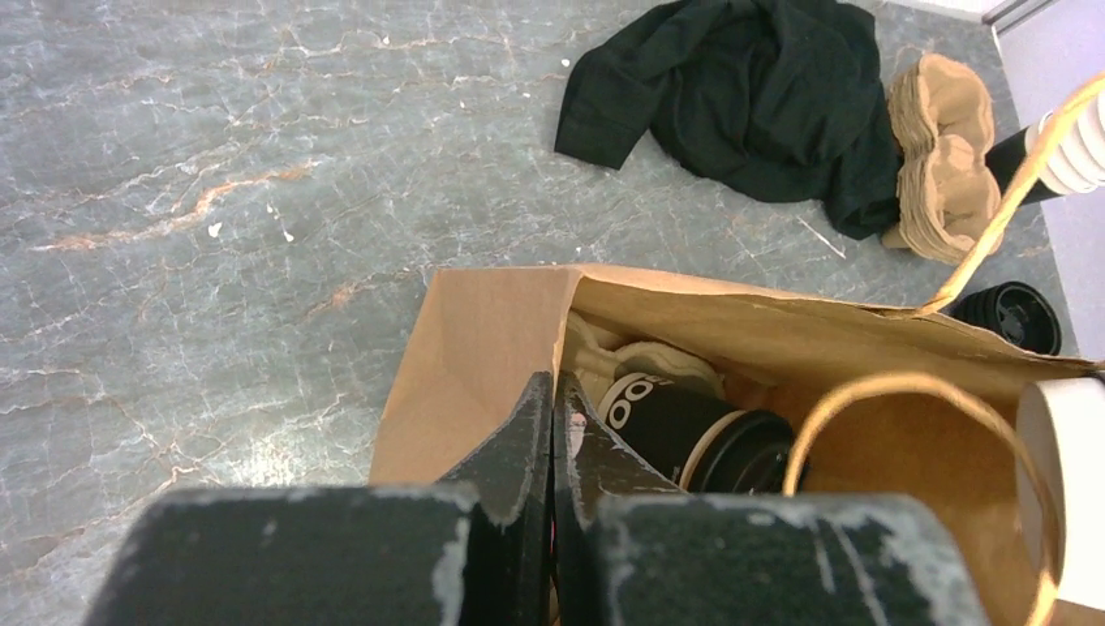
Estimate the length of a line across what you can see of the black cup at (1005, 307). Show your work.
True span ≈ 9.4 cm
Endpoints: (974, 293), (1061, 333)
Span in the image = √((1061 - 974)² + (333 - 293)²) = 96 px
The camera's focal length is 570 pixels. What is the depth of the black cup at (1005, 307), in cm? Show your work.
Depth = focal length × true span / span in the image = 570 × 9.4 / 96 = 55.8 cm
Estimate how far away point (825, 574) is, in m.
0.03
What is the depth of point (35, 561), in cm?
32.6
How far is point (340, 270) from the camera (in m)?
0.41
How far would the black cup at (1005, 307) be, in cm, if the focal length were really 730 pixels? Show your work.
Depth = focal length × true span / span in the image = 730 × 9.4 / 96 = 71.5 cm
